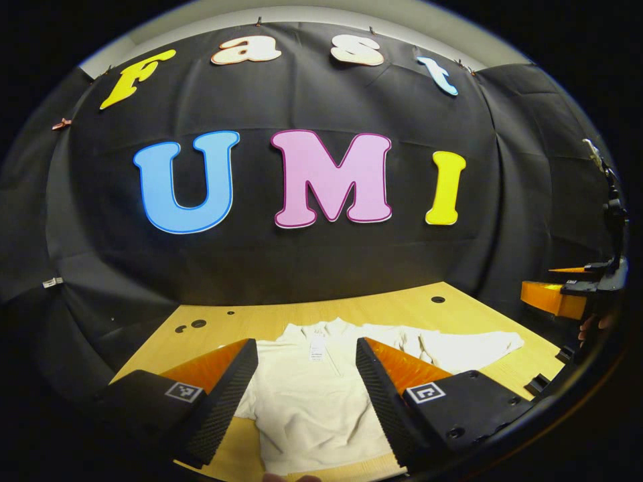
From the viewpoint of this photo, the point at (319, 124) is 21.5 in away.
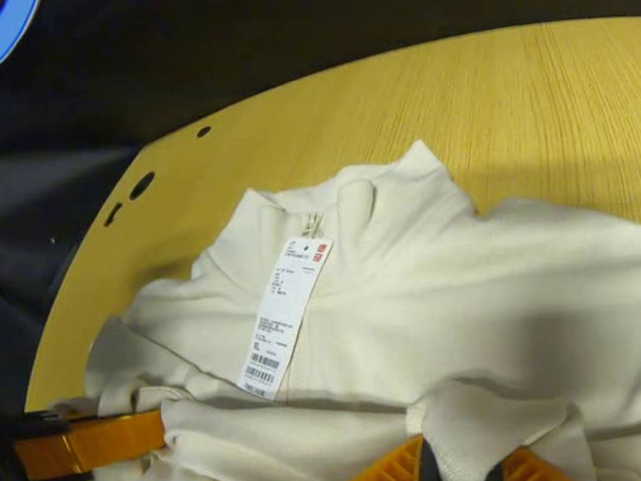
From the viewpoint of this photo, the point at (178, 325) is 12.1 in away.
